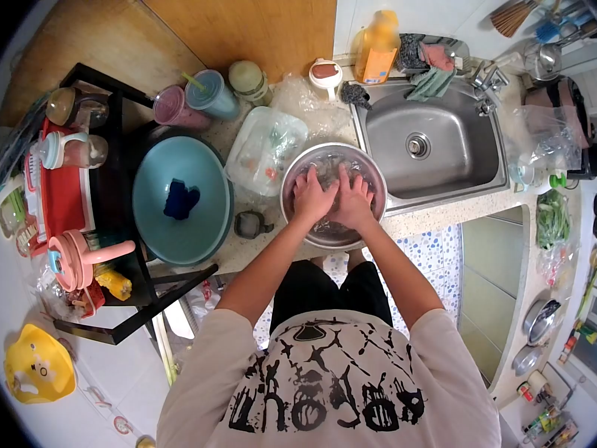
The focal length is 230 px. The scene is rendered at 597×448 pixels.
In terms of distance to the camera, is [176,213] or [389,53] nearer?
[389,53]

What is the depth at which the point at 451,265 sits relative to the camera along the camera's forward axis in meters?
1.380

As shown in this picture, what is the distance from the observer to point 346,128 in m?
0.588

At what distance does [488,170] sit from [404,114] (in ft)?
1.286

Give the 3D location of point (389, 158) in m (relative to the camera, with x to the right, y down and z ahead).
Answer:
(0.339, -0.244, 0.789)

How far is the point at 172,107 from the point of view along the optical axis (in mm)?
428

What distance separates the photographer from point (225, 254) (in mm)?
679

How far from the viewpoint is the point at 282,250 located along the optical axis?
0.437 metres

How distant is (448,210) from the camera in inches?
23.46

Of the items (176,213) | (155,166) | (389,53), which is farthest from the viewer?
(176,213)

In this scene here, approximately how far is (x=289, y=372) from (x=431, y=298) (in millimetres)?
278

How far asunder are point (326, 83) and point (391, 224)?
41.8cm

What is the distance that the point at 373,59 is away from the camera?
0.427 metres

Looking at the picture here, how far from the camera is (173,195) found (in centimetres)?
62.2

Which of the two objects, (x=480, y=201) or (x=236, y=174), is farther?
(x=480, y=201)

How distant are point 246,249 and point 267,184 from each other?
0.668ft

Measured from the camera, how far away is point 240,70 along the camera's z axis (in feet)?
1.326

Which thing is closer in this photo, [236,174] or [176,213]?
[236,174]

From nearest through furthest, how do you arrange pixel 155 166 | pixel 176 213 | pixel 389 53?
pixel 389 53 < pixel 155 166 < pixel 176 213

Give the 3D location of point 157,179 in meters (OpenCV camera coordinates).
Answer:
(-0.429, -0.129, 0.595)

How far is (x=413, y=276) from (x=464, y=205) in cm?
40.3

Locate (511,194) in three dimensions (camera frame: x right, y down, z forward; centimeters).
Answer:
(75.9, -10.1, 55.4)

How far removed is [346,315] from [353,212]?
0.262 metres
